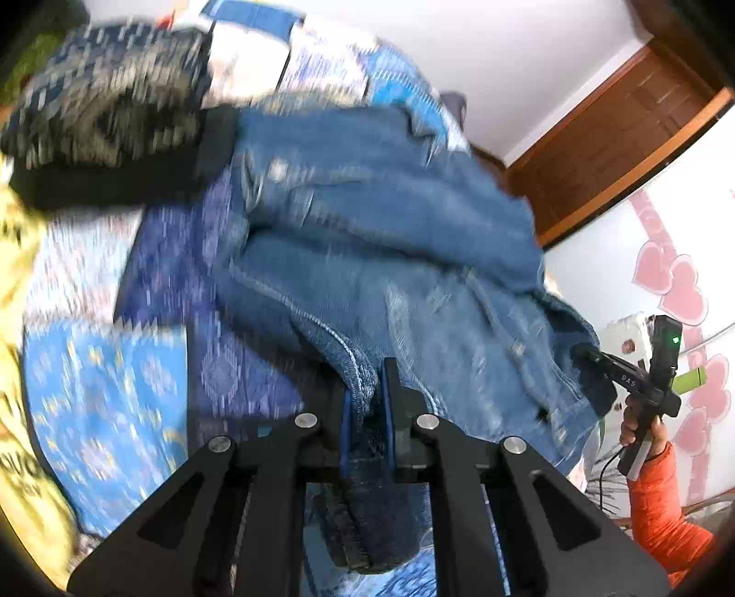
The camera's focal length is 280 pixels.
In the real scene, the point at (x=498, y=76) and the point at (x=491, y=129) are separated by 48 cm, point to point.
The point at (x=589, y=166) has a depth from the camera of 134 cm.
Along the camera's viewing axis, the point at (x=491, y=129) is 166 cm out.
